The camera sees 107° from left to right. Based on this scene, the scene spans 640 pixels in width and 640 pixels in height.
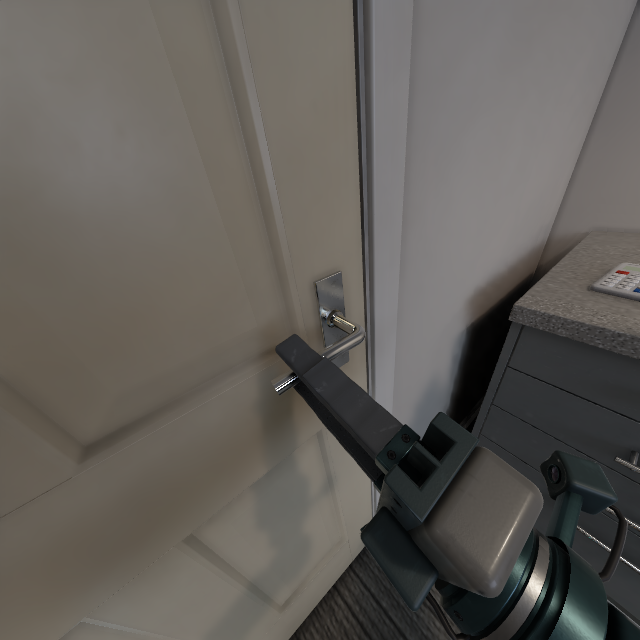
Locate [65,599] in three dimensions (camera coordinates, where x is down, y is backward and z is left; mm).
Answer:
(274, -228, 249)

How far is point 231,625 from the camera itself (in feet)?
1.490

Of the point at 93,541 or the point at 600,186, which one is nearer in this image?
the point at 93,541

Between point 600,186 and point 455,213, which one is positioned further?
point 600,186

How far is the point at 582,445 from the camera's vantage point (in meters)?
0.514

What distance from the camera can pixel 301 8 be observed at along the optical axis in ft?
0.566

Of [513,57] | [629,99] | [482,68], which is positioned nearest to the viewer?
[482,68]

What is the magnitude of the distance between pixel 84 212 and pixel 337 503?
2.261 ft

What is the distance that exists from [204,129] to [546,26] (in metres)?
0.580

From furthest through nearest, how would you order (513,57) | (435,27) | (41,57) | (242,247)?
(513,57) > (435,27) > (242,247) > (41,57)

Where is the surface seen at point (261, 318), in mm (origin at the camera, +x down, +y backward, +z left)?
(-2, -253, 64)

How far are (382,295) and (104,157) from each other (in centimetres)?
30.4

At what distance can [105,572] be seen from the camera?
244 mm

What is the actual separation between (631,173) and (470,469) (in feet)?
3.572

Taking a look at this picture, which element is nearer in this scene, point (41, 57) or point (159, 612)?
point (41, 57)

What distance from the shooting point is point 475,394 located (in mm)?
1075

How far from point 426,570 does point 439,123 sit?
432mm

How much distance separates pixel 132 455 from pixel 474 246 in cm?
64.2

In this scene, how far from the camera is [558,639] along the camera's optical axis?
8.8 cm

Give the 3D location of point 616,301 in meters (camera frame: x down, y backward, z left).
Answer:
(-0.034, -0.433, -0.551)

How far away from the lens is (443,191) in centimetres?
35.8

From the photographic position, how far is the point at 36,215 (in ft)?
0.445

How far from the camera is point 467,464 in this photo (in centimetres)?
10.5
